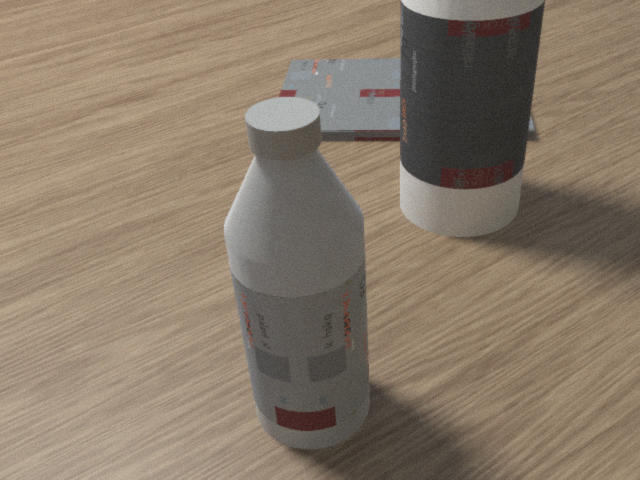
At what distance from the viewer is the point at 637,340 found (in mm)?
407

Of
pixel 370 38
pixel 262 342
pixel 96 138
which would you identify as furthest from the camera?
pixel 370 38

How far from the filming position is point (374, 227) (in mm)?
511

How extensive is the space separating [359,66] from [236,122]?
149mm

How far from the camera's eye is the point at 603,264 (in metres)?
0.46

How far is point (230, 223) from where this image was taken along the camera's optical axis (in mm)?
304

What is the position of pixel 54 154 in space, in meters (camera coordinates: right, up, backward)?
(-0.239, 0.077, -0.631)

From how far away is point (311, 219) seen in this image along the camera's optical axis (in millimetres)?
286

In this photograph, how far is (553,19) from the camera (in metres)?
0.82

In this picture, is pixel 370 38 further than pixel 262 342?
Yes

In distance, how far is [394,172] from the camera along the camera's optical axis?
22.44 inches

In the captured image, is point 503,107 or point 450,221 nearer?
point 503,107

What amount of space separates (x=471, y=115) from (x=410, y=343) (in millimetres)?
147

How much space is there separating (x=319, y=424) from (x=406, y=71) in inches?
9.14

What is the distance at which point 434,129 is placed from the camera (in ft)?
1.49

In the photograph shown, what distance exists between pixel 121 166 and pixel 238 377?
0.910 ft

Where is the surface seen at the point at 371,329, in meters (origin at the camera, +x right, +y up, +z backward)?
(0.031, -0.054, -0.428)

